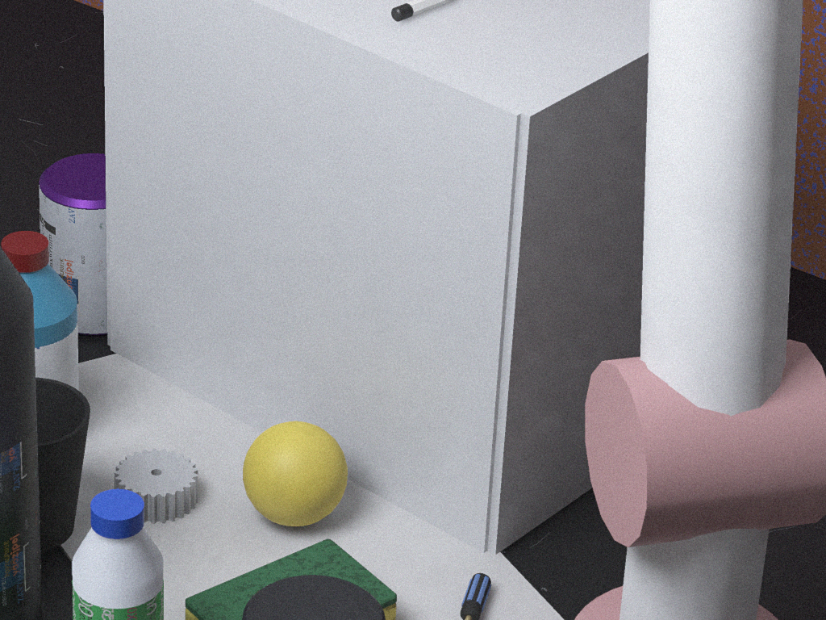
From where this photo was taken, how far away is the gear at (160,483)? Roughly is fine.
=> 1.8 m
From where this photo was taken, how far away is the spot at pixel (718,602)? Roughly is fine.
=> 1.6 m
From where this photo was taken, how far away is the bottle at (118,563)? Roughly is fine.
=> 1.6 m
